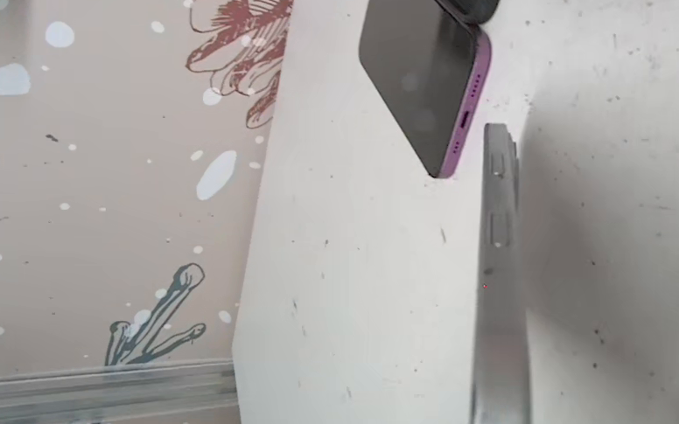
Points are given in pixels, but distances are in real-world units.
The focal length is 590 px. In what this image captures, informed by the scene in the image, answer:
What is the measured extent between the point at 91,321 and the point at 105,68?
28.9cm

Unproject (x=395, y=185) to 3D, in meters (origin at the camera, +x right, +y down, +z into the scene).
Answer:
(0.034, -0.015, 0.345)

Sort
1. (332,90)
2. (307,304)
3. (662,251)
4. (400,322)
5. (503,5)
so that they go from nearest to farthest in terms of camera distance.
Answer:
(662,251) → (503,5) → (400,322) → (332,90) → (307,304)

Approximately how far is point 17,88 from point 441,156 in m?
0.519

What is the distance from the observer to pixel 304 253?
0.526 metres

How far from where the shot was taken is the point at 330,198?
0.467 m

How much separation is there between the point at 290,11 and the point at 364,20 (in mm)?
290

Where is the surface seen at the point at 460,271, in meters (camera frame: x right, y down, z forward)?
(0.056, 0.025, 0.270)

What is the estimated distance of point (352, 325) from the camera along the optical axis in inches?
16.05

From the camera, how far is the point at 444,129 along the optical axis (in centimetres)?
27.4

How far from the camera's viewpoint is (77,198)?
0.720 m

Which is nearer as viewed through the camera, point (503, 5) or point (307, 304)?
point (503, 5)

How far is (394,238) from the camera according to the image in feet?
1.134

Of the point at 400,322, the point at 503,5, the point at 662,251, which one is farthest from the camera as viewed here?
the point at 400,322

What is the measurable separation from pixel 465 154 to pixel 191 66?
1.532ft

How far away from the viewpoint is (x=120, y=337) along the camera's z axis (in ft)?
2.668

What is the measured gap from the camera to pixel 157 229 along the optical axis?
0.754 metres

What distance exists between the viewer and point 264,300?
0.666 m

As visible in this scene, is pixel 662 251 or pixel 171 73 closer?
pixel 662 251

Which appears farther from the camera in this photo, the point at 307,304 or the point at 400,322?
the point at 307,304

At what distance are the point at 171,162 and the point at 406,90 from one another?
0.453 meters

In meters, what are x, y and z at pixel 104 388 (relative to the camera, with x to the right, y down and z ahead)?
(-0.262, 0.190, 0.821)

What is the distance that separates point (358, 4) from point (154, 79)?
12.30 inches
